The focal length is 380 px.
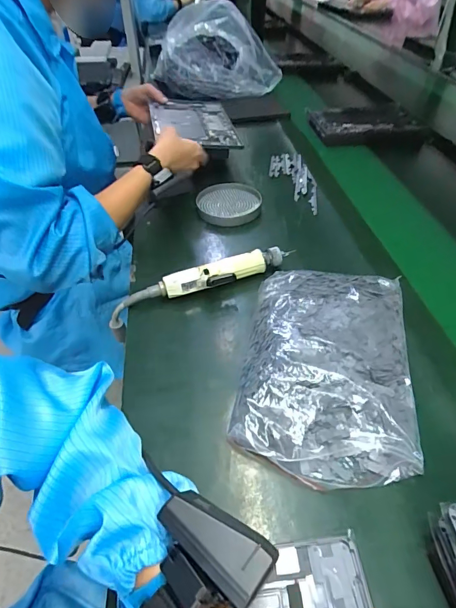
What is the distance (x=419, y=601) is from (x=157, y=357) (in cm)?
33.0

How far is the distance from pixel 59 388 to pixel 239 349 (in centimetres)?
21.2

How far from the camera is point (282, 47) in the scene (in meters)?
1.849

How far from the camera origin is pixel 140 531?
0.776ft

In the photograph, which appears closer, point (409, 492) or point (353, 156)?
point (409, 492)

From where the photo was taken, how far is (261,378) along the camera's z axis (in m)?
0.401

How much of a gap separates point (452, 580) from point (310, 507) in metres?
0.111

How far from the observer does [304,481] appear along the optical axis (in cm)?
34.9

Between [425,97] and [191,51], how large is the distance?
103.8 cm

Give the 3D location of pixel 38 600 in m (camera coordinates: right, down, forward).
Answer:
(-0.218, 0.343, 0.455)

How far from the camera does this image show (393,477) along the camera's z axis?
1.133ft

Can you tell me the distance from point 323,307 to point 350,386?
113 millimetres

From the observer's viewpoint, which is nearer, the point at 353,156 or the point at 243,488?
the point at 243,488

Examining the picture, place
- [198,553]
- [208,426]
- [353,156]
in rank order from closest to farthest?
[198,553] < [208,426] < [353,156]

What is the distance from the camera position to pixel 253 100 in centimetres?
107.3

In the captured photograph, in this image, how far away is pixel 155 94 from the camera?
85.3cm

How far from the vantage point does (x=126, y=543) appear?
238mm

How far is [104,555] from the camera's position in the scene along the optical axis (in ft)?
0.767

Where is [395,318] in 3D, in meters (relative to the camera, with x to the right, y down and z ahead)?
(0.206, 0.018, 0.461)

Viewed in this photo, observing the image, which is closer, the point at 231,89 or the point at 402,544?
the point at 402,544

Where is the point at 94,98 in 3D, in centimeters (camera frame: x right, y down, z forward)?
(-30.0, -46.3, 86.2)

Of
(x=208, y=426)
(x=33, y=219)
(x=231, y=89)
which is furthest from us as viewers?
(x=231, y=89)

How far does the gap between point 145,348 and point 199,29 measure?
1061 mm
